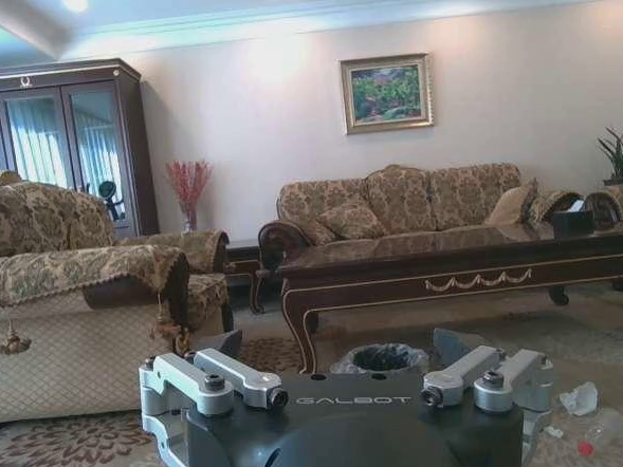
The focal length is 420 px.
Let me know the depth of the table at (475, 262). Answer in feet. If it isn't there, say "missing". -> 5.7
